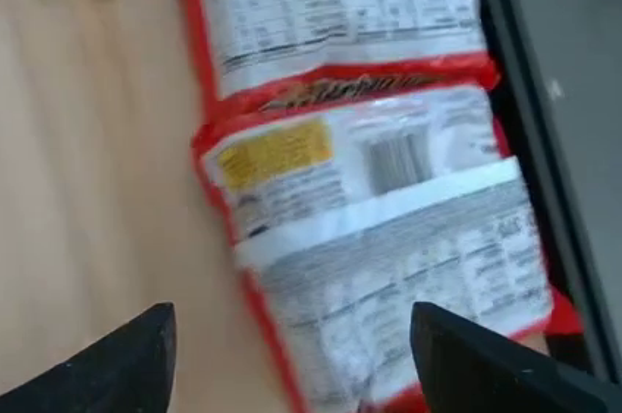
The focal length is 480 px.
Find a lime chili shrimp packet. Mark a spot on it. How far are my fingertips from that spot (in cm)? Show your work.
Where the fingertips would meet: at (301, 318), depth ≈ 10.9 cm
Lime chili shrimp packet: at (308, 38), depth ≈ 16.3 cm
Ahead = object depth − fingertip depth = 16.3 − 10.9 = 5.4 cm
Right of the fingertips ≈ 0.8 cm
Down from the fingertips ≈ -8.7 cm
Straight-line distance = √(ahead² + right² + down²) = √(5.4² + 0.8² + (-8.7)²) = 10.3 cm
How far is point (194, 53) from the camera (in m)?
0.181
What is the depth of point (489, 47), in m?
0.214
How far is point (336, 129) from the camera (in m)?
0.154
